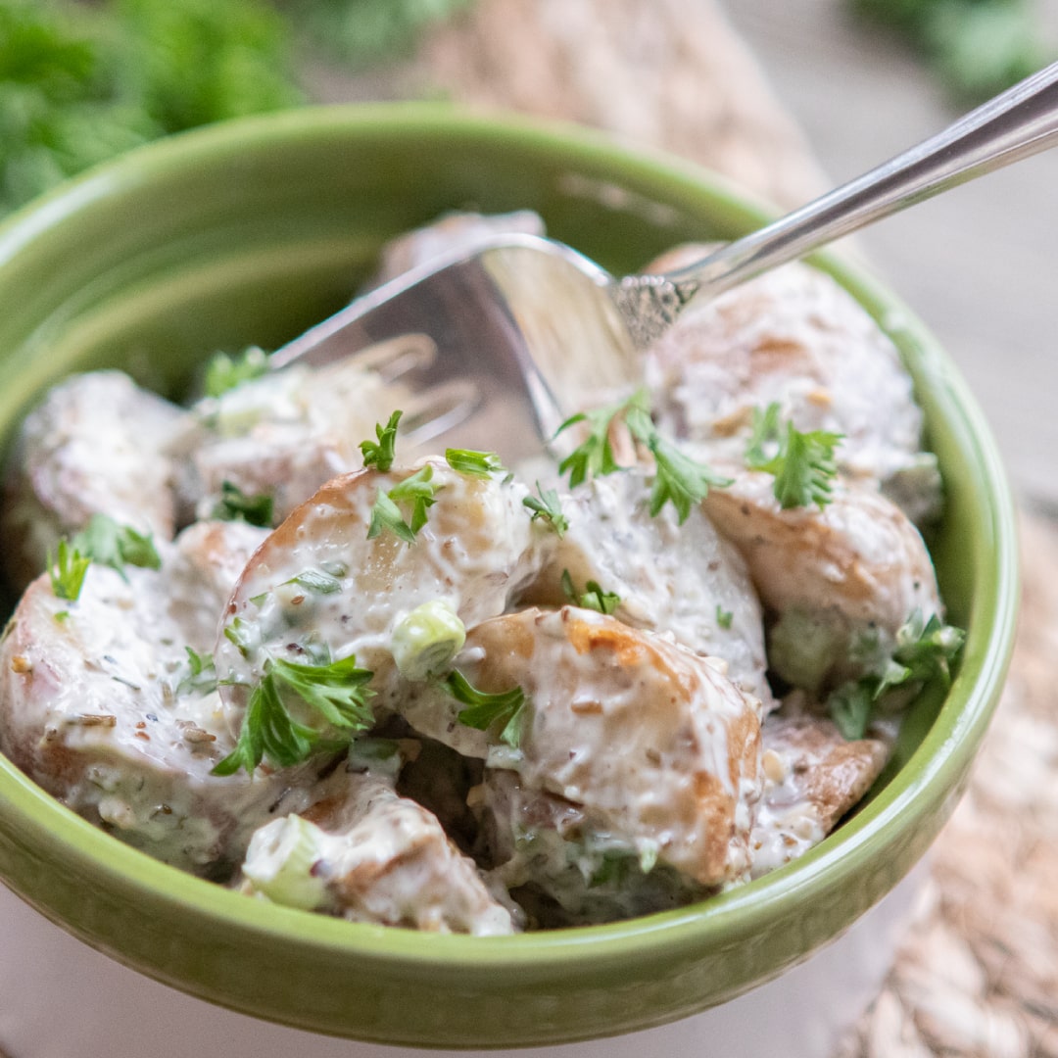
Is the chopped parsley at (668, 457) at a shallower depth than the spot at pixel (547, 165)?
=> yes
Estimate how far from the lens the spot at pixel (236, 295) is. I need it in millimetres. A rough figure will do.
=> 319 mm
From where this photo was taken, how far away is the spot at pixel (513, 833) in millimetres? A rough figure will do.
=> 227 mm
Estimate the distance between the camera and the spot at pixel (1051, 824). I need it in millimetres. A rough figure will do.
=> 300 mm
